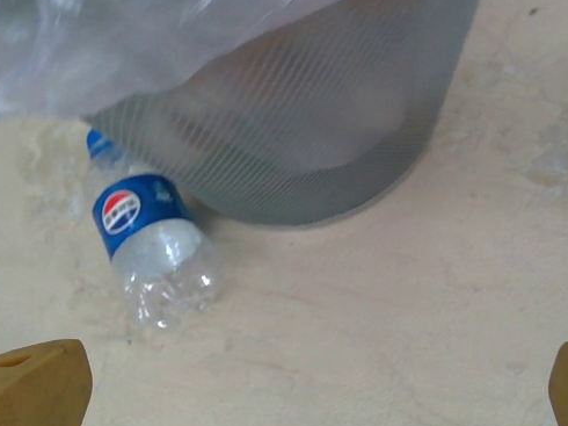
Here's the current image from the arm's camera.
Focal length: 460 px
> In the frame, are the gripper jaws left or right of the blue label?
right
> gripper moves left: farther from the blue-capped bottle?
No.
